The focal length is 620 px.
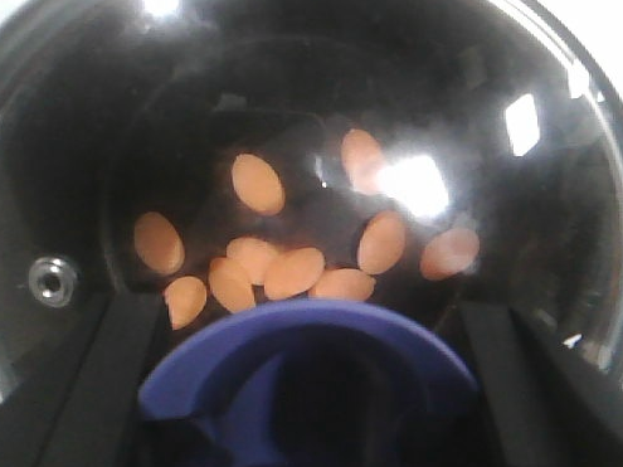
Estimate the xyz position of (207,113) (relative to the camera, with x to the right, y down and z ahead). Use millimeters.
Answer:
(-41, -47, 238)

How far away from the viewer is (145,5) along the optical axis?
18.1cm

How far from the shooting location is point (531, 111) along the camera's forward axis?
0.707 feet

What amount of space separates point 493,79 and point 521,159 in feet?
0.10

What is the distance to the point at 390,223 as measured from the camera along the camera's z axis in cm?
24.7

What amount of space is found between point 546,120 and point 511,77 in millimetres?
21

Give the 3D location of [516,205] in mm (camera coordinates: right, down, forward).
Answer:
(74, -10, 223)

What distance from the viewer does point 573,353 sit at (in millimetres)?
93

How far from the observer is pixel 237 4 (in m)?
0.21

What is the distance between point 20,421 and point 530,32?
202 mm

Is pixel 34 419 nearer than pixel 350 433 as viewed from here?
Yes

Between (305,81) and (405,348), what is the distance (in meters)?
0.17

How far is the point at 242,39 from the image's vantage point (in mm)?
222

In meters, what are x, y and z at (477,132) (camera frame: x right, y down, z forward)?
(0.062, -0.038, 0.230)

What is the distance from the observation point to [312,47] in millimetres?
231

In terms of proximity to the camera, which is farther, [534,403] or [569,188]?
[569,188]

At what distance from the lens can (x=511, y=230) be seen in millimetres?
227

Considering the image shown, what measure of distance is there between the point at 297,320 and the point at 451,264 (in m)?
0.17

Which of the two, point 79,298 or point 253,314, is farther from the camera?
point 79,298

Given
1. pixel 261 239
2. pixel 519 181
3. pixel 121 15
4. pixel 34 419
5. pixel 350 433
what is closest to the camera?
pixel 34 419

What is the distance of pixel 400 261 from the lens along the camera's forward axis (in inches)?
9.82

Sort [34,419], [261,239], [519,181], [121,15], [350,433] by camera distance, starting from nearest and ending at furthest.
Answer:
[34,419]
[350,433]
[121,15]
[519,181]
[261,239]

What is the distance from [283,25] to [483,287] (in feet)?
0.41
